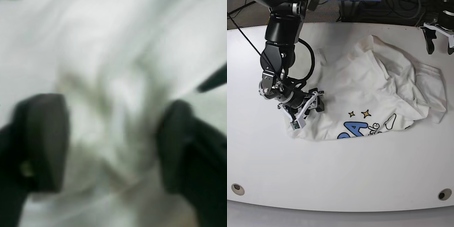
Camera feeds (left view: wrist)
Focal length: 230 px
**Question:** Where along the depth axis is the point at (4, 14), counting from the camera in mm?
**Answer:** 150

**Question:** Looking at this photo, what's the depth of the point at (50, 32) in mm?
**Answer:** 136

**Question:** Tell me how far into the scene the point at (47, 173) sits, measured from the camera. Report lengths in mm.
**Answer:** 91

